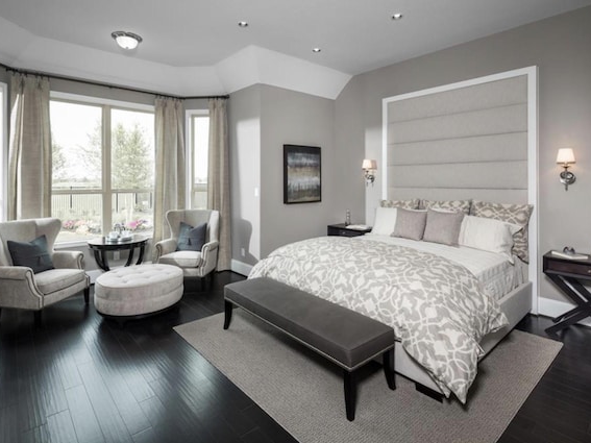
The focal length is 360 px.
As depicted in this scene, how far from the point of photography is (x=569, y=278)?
11.6 ft

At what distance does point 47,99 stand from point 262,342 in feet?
12.9

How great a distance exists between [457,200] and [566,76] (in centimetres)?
160

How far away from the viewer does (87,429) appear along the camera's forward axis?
201 cm

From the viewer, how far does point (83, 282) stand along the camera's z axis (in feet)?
12.7

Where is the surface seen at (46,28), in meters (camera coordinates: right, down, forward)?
(-2.71, -2.10, 3.82)

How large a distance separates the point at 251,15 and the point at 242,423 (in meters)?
3.61

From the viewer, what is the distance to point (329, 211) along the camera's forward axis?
594 centimetres

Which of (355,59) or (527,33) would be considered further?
(355,59)

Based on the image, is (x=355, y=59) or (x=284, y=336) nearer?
(x=284, y=336)

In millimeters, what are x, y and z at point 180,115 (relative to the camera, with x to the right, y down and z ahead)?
(-1772, -1639, 5476)

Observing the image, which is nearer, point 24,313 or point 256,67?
point 24,313

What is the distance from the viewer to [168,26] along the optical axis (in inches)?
151

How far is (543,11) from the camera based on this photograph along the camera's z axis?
11.7 feet

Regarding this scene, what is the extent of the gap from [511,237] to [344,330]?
7.93 ft

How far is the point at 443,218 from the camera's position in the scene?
12.9ft

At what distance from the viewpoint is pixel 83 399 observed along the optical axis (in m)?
2.28

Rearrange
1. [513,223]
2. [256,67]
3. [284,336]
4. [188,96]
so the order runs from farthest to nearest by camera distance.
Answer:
[188,96] > [256,67] > [513,223] > [284,336]

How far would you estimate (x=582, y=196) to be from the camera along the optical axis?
11.7ft

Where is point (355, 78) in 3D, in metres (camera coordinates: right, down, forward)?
(0.93, -2.21, 5.57)

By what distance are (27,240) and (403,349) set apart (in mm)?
3993

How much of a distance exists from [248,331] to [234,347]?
31 centimetres

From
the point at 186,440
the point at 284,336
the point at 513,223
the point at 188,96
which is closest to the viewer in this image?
the point at 186,440
